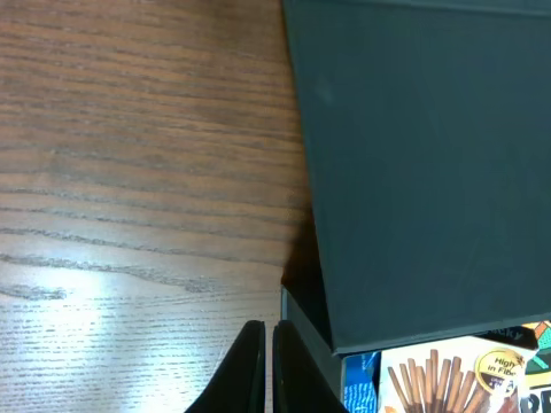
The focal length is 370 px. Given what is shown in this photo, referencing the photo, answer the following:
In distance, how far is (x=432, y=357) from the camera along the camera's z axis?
0.624ft

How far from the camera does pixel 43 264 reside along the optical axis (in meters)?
0.194

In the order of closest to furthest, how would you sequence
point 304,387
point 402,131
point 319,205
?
point 304,387, point 319,205, point 402,131

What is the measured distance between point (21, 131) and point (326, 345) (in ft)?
0.581

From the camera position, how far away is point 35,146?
0.596 ft

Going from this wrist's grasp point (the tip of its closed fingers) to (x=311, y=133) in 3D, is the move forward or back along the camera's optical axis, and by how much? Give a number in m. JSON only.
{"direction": "forward", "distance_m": 0.080}

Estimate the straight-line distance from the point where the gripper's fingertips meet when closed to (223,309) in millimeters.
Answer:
138

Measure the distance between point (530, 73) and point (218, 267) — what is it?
219 millimetres

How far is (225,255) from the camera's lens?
0.220 meters

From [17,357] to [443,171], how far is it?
0.249m

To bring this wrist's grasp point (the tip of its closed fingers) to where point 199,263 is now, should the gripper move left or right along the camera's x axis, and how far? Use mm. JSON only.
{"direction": "left", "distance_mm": 41}

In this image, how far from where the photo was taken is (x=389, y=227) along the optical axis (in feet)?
0.569

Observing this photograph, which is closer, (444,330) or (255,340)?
(255,340)

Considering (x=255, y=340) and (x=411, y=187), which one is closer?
(x=255, y=340)

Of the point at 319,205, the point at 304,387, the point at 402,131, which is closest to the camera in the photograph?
the point at 304,387

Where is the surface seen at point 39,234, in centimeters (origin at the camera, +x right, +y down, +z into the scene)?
(-12.3, 1.5, 19.1)

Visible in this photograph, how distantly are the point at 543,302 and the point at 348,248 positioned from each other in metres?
0.106

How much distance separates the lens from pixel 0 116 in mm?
175

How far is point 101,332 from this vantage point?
21.0cm

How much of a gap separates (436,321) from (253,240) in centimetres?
10.6

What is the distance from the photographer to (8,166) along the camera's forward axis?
0.180 meters

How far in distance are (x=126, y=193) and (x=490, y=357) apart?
209mm

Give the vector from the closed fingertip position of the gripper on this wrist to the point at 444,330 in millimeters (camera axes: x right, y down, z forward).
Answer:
(79, 22, 72)

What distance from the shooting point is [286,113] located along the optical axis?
0.695 feet

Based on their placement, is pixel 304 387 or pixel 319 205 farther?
pixel 319 205

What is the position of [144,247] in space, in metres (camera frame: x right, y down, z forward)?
(-0.074, 0.023, 0.206)

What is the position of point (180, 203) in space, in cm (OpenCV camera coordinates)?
(-5.3, -0.2, 20.7)
